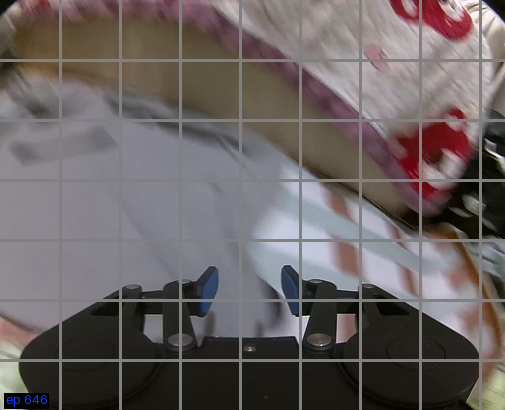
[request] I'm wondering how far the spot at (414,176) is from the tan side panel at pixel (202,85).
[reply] Around 47.2 cm, point to point.
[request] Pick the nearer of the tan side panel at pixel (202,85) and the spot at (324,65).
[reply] The spot at (324,65) is closer to the camera.
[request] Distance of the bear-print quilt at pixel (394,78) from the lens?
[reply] 29.4 cm.
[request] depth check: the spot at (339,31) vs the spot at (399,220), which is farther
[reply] The spot at (399,220), by depth.
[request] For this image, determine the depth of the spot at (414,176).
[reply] Roughly 40.8 cm from the viewpoint.
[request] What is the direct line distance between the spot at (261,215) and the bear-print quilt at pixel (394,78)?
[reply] Looks like 33.1 cm.
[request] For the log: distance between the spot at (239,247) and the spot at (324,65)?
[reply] Roughly 31.6 cm in a straight line.
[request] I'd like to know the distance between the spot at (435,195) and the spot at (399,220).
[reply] My estimate is 13.0 cm.
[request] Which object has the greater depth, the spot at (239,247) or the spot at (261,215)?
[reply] The spot at (261,215).
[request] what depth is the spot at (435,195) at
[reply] Close to 41.4 cm.
